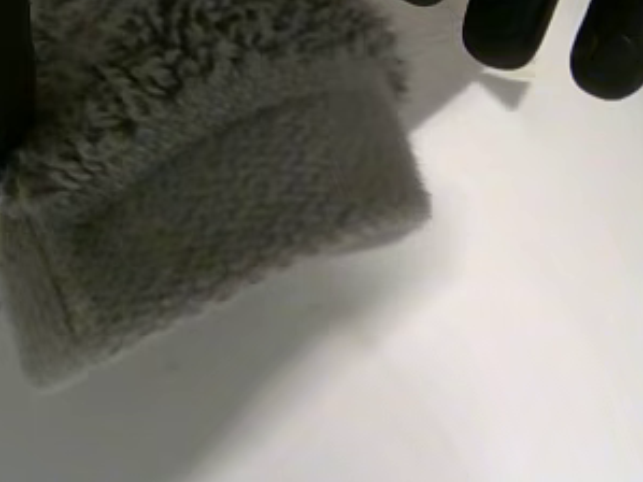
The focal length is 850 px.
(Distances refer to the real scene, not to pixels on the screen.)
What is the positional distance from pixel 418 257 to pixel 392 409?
53 millimetres

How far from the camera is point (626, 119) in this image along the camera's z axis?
1.492 feet

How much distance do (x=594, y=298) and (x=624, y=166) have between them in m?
0.14

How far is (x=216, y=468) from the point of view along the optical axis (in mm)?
144

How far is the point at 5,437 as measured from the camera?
0.12 meters

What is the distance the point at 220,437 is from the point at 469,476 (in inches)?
2.60

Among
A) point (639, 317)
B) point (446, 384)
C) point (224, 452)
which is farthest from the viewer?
point (639, 317)

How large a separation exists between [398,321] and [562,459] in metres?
0.06

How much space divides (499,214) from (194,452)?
0.16 m

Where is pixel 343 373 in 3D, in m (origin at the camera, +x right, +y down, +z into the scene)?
(0.004, 0.027, 0.178)

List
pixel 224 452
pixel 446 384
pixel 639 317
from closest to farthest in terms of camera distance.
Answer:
pixel 224 452
pixel 446 384
pixel 639 317

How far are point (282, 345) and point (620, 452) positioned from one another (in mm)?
117

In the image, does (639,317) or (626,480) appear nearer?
(626,480)

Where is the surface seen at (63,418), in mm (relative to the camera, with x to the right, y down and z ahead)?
(-39, 26, 130)

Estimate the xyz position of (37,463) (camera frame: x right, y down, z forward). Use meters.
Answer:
(-0.040, 0.031, 0.123)

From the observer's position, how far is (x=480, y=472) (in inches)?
7.51

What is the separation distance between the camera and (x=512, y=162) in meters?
0.31

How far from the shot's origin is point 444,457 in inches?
7.29

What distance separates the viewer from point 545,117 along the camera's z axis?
14.47 inches

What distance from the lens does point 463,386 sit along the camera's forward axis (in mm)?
205

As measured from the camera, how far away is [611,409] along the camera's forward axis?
246 mm

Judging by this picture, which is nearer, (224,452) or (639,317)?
(224,452)
